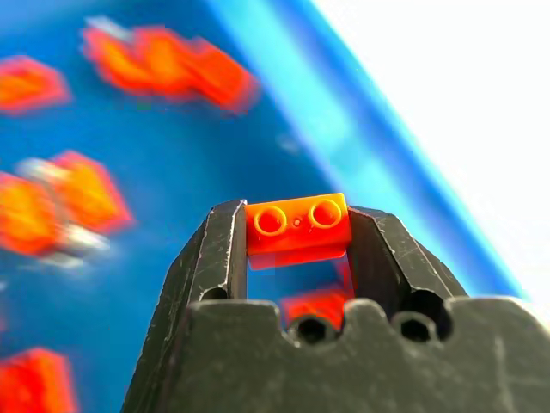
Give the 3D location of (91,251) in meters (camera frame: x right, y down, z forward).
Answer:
(-0.086, 0.022, 0.162)

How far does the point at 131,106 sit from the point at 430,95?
7.01 inches

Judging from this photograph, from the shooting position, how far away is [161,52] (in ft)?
0.631

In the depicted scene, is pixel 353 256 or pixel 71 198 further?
pixel 71 198

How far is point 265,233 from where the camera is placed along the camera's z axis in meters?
0.099

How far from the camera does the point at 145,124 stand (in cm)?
18.7

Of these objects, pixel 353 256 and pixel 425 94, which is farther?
pixel 425 94

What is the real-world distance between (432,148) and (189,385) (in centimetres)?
19.1

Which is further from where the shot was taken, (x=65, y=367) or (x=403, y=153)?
(x=403, y=153)

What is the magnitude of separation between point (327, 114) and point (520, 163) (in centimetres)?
12.0

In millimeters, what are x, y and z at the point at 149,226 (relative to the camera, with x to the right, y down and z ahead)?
(-60, 10, 169)

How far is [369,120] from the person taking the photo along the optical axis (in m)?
0.196

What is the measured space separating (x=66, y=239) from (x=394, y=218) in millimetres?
150

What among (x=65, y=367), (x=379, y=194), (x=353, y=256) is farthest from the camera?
(x=379, y=194)

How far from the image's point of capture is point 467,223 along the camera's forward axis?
0.600 ft

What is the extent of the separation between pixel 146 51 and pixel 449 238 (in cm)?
19.7

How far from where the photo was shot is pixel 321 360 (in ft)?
0.171

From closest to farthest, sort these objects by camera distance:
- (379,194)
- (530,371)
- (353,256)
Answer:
(530,371)
(353,256)
(379,194)

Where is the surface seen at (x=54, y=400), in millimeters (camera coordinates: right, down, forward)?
(-88, 79, 137)

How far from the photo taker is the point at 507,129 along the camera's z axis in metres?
0.208

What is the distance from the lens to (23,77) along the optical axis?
184 millimetres

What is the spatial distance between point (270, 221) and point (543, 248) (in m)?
0.172

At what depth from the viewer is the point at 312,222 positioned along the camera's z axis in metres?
0.099
